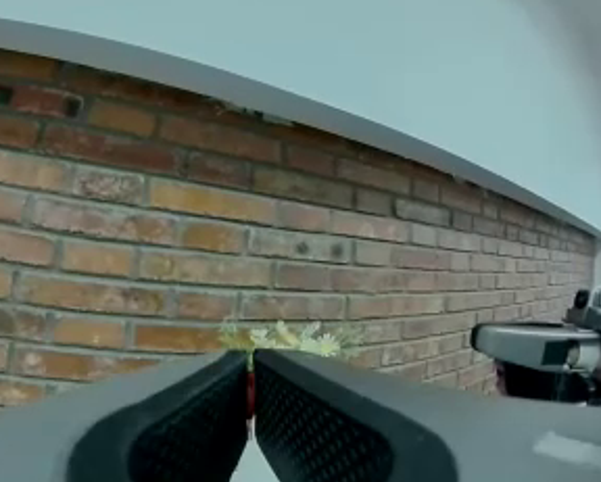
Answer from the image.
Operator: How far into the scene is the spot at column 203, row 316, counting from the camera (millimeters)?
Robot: ~519 millimeters
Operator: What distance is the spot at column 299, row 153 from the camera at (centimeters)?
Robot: ~61.3 centimeters
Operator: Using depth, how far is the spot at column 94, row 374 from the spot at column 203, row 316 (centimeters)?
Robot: ~20.3 centimeters
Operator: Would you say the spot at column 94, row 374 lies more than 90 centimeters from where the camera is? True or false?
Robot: false
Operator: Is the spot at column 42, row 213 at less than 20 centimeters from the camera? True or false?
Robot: false
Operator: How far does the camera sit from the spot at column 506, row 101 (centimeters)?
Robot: ~80.5 centimeters
